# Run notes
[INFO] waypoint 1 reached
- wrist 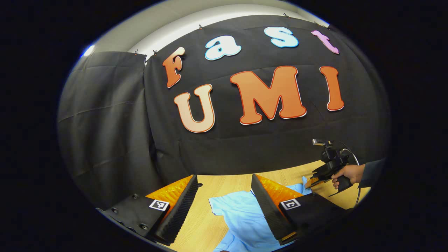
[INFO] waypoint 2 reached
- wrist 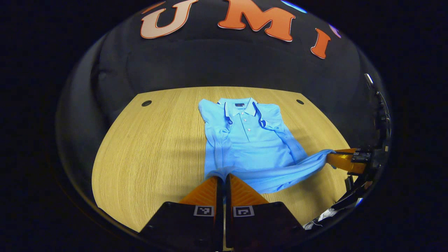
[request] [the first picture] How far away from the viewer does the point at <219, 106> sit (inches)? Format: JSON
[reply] {"value_in": 25.6}
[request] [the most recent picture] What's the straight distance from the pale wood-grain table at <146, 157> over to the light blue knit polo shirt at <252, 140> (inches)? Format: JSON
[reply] {"value_in": 12.6}
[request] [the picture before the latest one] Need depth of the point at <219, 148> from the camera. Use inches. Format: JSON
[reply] {"value_in": 28.8}
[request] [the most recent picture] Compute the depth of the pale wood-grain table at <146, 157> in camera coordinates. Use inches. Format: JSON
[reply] {"value_in": 10.3}
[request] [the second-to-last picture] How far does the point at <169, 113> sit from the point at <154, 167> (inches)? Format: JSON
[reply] {"value_in": 20.5}
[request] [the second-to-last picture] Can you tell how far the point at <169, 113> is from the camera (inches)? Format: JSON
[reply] {"value_in": 31.6}
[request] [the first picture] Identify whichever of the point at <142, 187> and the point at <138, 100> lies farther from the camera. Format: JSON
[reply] {"value": "point at <138, 100>"}
